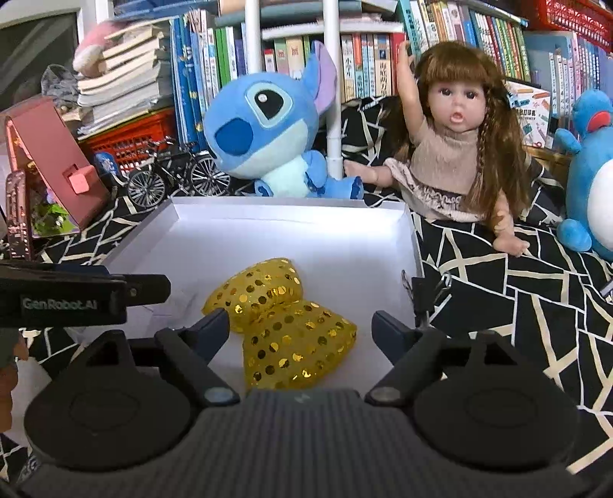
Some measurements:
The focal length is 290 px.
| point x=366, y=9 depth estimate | 29 cm |
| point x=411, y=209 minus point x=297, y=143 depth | 5 cm |
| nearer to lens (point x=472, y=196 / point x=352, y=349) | Point x=352, y=349 |
